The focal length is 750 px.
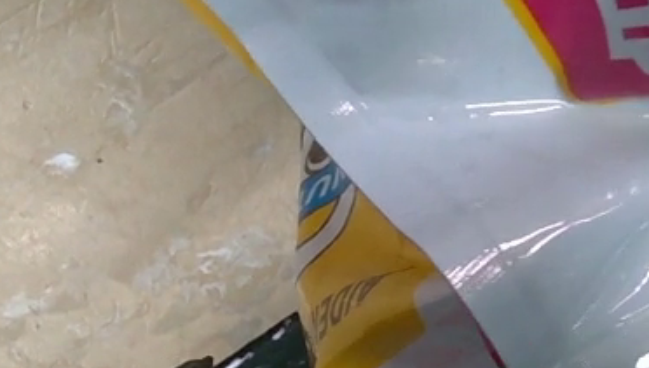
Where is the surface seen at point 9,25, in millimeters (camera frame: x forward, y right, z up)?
(257, -99, 50)

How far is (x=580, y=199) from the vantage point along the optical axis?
3.41 inches

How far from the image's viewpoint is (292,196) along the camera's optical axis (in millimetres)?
306

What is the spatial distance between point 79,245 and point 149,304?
0.037m

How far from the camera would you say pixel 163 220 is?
295 millimetres

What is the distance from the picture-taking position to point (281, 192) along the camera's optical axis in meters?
0.305

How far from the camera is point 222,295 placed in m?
0.314

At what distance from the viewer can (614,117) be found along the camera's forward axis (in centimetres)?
8.1

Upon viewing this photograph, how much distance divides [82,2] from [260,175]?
0.086 m

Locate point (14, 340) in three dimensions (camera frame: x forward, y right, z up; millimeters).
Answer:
(297, -117, -61)

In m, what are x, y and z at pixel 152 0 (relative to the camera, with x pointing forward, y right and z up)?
(0.265, -0.056, 0.060)

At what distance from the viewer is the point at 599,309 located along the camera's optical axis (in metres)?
0.089

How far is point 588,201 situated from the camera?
8.7 centimetres

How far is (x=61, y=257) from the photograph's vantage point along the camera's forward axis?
0.951 feet
